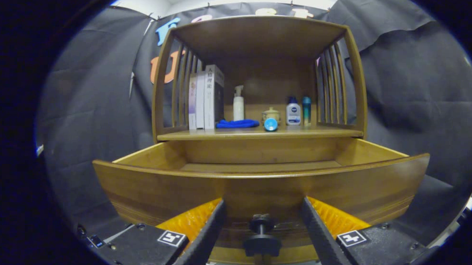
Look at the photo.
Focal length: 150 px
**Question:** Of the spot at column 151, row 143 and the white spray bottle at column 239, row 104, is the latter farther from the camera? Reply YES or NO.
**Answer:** NO

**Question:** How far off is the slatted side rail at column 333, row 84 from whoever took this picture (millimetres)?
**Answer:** 449 millimetres

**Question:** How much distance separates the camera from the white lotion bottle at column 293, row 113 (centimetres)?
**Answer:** 60.8 centimetres

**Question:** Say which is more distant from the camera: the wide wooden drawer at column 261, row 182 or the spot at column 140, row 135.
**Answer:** The spot at column 140, row 135

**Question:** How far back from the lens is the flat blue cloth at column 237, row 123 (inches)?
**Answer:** 21.3 inches

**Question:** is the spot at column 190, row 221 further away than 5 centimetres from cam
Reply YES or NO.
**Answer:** YES

